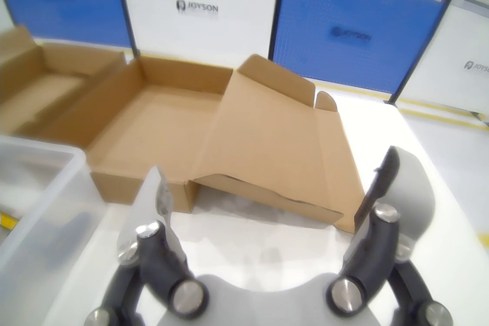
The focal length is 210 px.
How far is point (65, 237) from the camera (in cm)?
20.3
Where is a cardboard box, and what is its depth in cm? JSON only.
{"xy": [252, 132], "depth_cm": 34.6}
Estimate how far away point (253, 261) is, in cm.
25.4
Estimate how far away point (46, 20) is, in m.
2.091
